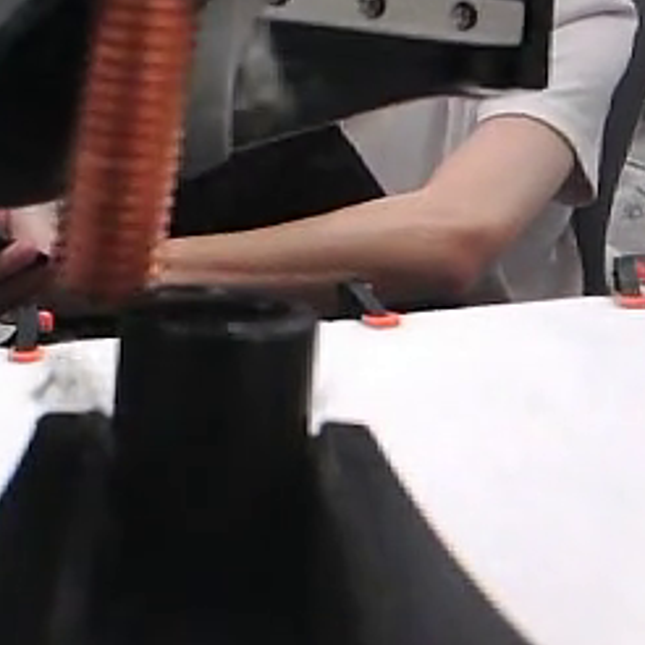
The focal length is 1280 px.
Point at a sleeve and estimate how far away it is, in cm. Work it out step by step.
Location: (190, 499)
Edges: (114, 495), (307, 514)
Span in pixels = sqrt((307 - 114)^2 + (514 - 495)^2) = 194 px
Actual span ≈ 1.5 cm
Distance from the camera = focal length * actual span / span in pixels = 1280 * 1.5 / 194 = 9.9 cm
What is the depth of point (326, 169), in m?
0.90
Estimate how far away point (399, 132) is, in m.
0.91
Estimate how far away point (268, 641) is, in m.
0.10
